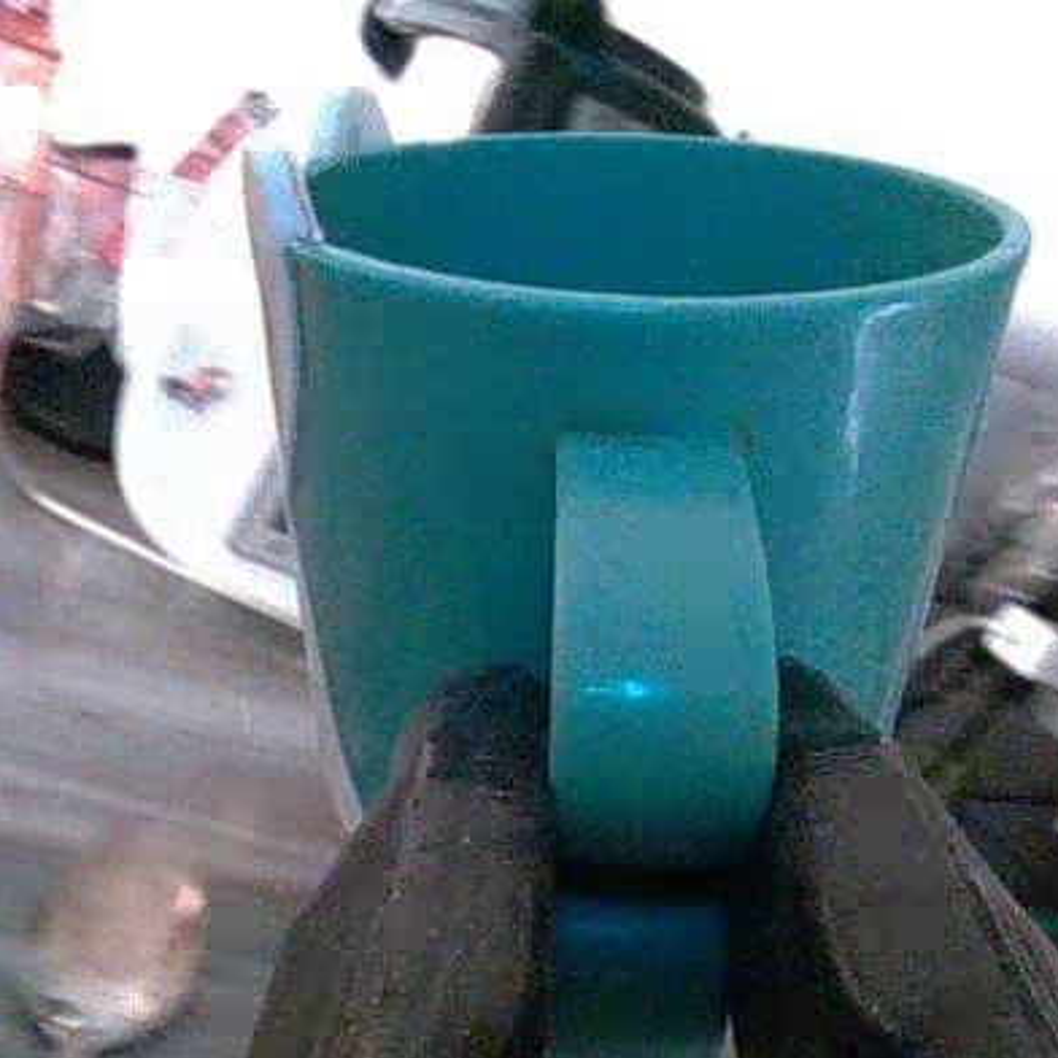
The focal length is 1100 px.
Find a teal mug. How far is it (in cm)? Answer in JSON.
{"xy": [630, 398], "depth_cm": 8.9}
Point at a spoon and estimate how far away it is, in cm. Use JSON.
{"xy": [109, 978], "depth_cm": 25.5}
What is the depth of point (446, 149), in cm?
15.5
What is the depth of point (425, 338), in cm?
9.3
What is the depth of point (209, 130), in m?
0.693
